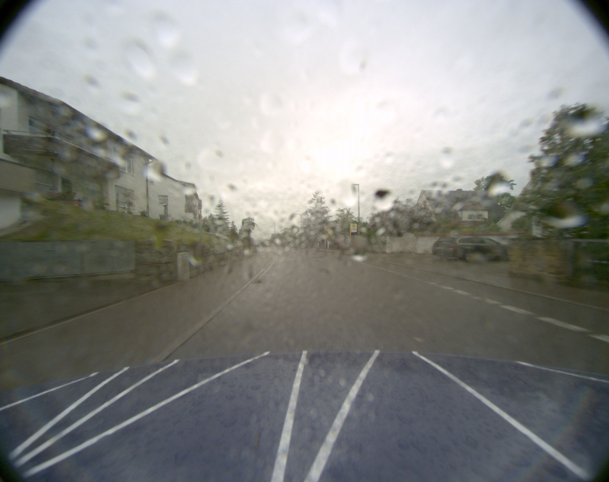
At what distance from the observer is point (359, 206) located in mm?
25773

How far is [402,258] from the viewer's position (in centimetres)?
1590

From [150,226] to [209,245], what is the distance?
3.58 meters

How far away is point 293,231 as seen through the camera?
74.5 meters

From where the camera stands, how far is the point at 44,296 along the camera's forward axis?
5.39 metres

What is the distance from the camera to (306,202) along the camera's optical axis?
55.0m

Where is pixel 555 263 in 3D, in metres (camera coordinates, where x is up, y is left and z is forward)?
(-0.60, -7.41, 6.35)

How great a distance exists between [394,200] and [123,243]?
19.2m

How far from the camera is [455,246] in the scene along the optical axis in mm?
11899

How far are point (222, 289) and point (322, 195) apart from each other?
4873 centimetres

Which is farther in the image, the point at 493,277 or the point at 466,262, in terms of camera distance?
the point at 466,262

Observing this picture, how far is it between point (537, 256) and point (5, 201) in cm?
1703

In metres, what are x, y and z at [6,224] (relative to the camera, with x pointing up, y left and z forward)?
(0.59, 9.58, 6.85)

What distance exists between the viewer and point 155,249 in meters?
7.66

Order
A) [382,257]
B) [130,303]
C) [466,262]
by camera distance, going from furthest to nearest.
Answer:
[382,257], [466,262], [130,303]

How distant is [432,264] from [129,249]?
13877mm

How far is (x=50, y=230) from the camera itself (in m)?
7.26

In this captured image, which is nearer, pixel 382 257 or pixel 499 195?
pixel 382 257

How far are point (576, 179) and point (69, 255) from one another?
49.4ft

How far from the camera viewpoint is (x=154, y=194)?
98.2ft

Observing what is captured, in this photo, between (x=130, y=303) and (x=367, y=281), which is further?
(x=367, y=281)

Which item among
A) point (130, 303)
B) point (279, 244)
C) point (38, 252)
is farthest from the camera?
point (279, 244)

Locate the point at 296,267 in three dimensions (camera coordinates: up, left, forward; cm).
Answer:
(-154, 59, 1389)
